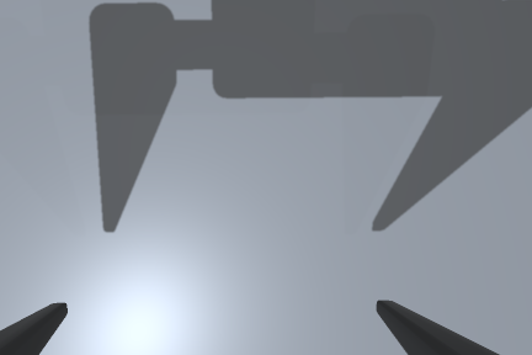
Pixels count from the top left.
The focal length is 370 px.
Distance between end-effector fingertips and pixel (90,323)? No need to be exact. about 72 millimeters
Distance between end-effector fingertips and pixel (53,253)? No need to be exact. about 80 millimeters
